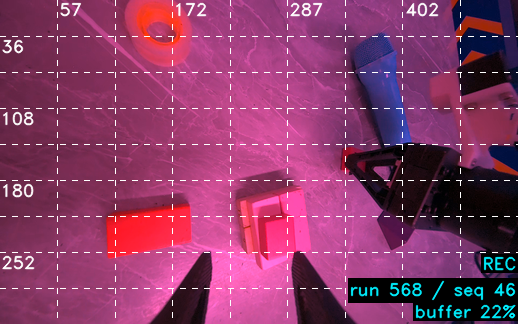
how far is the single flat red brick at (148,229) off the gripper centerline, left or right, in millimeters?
left by 82 millimetres
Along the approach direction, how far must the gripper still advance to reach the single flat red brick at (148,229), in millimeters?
47 millimetres
